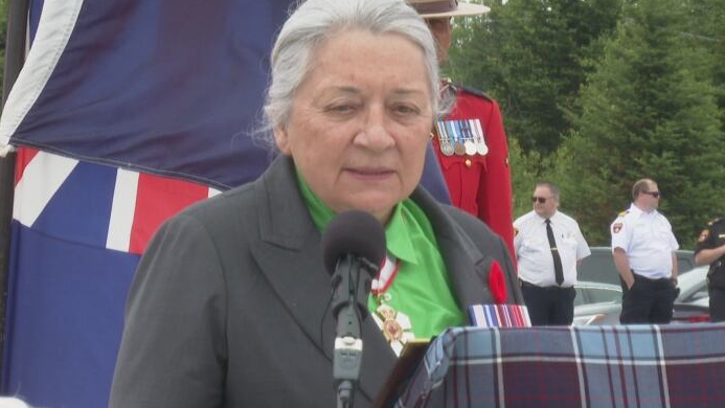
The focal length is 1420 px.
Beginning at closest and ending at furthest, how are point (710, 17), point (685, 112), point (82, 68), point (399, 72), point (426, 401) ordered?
point (426, 401), point (399, 72), point (82, 68), point (685, 112), point (710, 17)

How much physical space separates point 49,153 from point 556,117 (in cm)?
4189

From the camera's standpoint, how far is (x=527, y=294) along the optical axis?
1330 cm

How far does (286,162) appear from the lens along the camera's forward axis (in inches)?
105

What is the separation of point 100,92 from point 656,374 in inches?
91.4

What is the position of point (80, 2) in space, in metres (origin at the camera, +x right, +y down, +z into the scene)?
(-0.77, -0.55, 3.91)

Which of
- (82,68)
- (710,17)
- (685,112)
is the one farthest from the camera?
(710,17)

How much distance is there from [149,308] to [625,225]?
41.0ft

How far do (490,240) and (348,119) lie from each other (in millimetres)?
517

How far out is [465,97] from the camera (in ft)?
17.2

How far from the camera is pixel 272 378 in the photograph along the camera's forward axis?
2361mm

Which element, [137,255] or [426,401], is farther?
[137,255]

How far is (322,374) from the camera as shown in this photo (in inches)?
93.5

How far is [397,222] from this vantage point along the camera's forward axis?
2.74 meters

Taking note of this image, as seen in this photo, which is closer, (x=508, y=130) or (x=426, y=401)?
(x=426, y=401)

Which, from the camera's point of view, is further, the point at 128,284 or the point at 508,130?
the point at 508,130

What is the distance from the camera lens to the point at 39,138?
391cm

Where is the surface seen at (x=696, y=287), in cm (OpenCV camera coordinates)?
(383, 95, 1633)

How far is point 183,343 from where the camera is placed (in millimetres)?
2327

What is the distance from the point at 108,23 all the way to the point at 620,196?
31634 millimetres

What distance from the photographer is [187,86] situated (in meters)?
3.96

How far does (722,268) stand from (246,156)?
1112 centimetres

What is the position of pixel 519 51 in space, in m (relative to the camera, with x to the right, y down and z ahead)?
(4.98, -4.83, 45.18)
